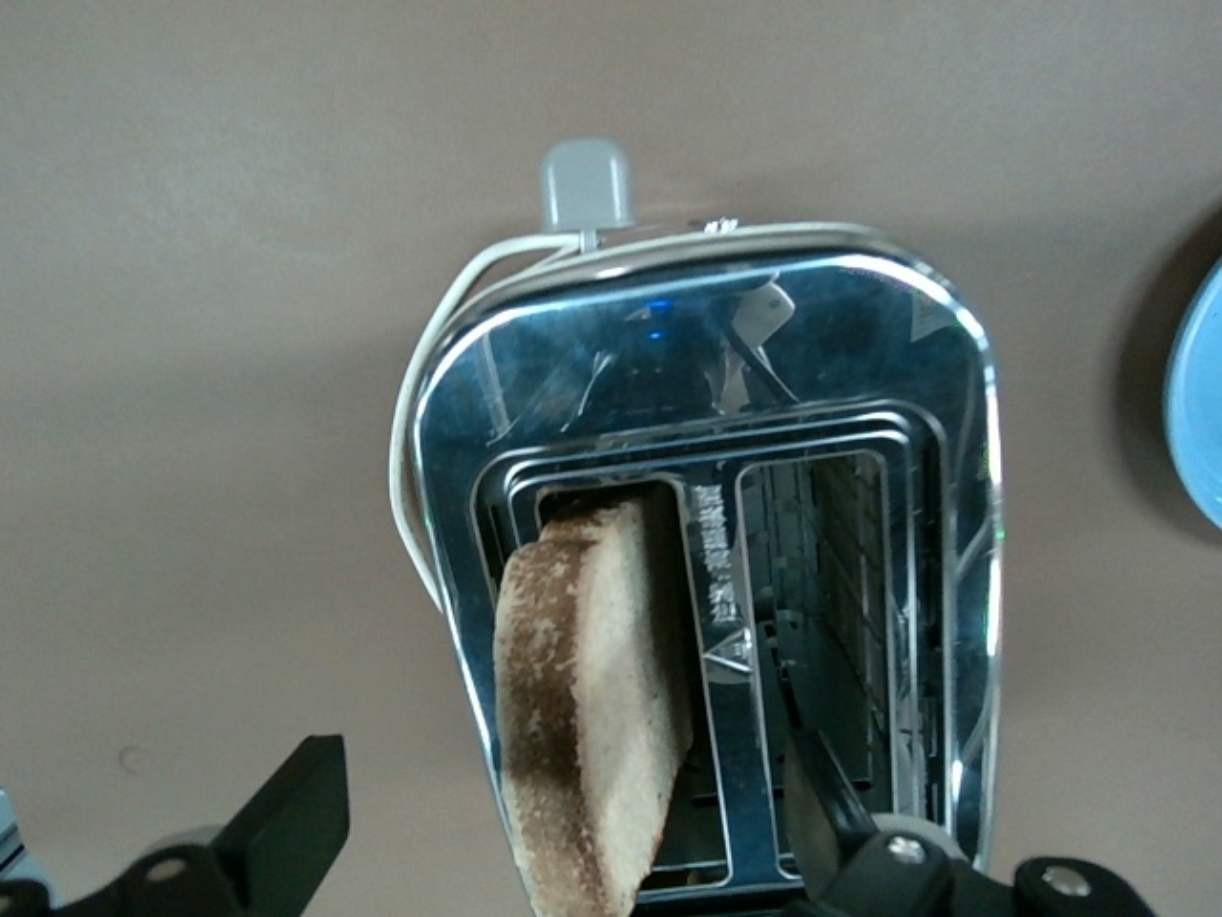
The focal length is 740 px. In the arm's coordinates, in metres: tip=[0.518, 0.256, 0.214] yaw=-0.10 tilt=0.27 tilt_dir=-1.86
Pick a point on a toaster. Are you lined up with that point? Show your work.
Toaster: at (573, 365)
Going straight down, the gripper lands at: (570, 746)
Gap right in the image ≈ -0.001 m
Gap up in the image ≈ 0.076 m
Image right, in the arm's axes = (cos(yaw), sin(yaw)) = (cos(-0.10), sin(-0.10)) = (0.995, -0.100)
Image up, in the arm's axes = (-sin(yaw), cos(yaw)) = (0.100, 0.995)
Move = gap right × image right + gap up × image up = -0.001 × (0.995, -0.100) + 0.076 × (0.100, 0.995) = (0.007, 0.076) m
Goal = tip + move = (0.518, 0.256) + (0.007, 0.076) = (0.525, 0.332) m
Distance to move = √(0.007² + 0.076²) = 0.076 m
Lined up (within 0.02 m)? 0.076 ≥ 0.02, so no
